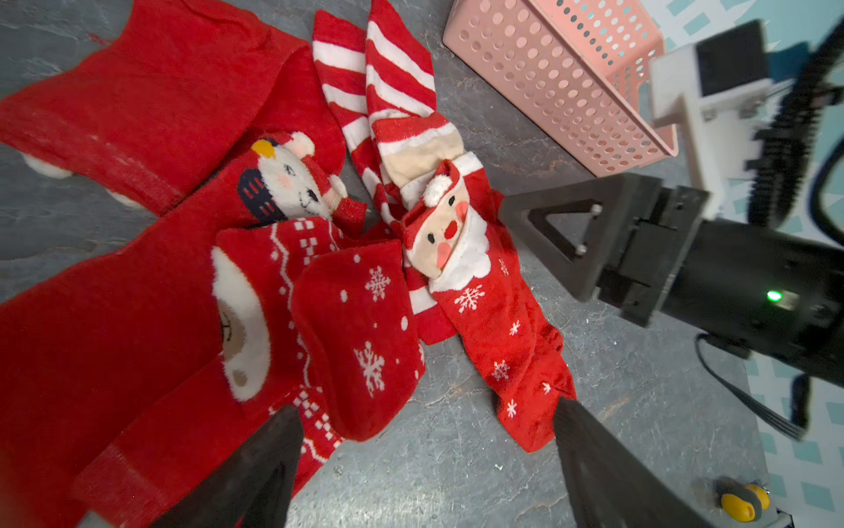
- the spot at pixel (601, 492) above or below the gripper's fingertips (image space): Below
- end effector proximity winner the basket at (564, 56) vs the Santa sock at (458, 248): Santa sock
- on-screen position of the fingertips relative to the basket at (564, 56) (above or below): Below
